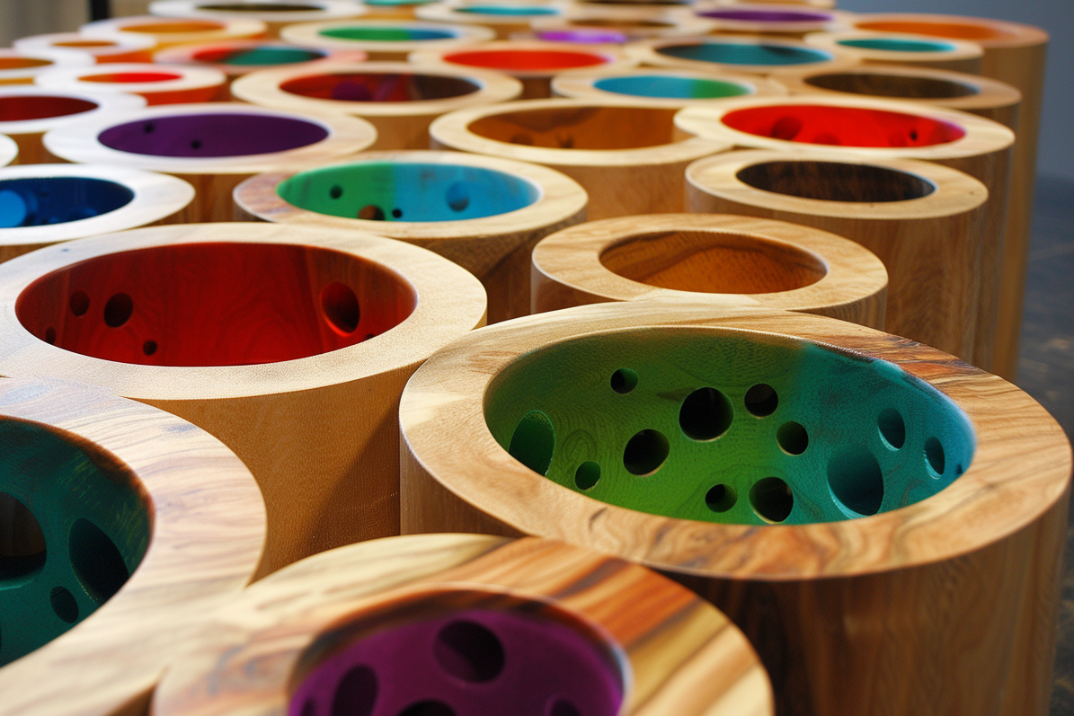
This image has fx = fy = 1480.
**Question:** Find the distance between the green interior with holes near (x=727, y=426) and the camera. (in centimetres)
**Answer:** That's 73.9 centimetres.

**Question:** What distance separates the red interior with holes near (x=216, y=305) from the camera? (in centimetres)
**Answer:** Roughly 90.0 centimetres.

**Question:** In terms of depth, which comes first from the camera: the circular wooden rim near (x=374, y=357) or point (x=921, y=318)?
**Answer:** The circular wooden rim near (x=374, y=357) is in front.

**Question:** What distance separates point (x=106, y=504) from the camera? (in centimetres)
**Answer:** The camera is 59.6 centimetres from point (x=106, y=504).

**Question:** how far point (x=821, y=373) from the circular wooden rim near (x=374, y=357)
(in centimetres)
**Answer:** Roughly 21.1 centimetres.

